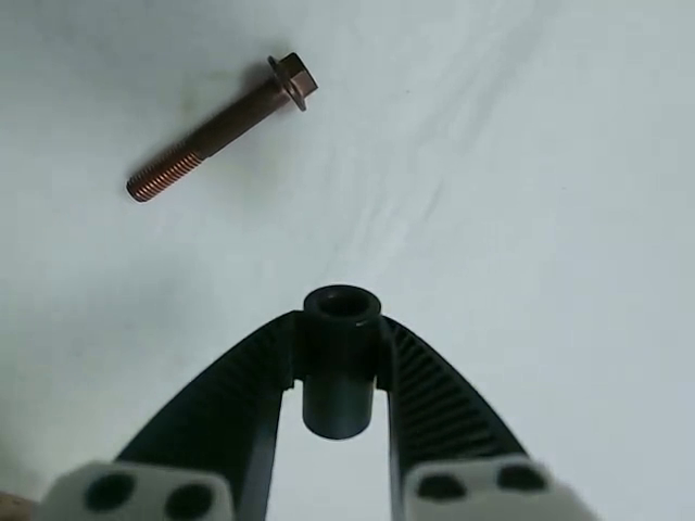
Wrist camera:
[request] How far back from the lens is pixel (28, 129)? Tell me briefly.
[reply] It's 15.9 centimetres away.
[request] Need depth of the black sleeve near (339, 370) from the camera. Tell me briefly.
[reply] Estimated at 12.7 centimetres.
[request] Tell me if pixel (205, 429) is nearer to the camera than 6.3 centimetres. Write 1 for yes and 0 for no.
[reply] 0
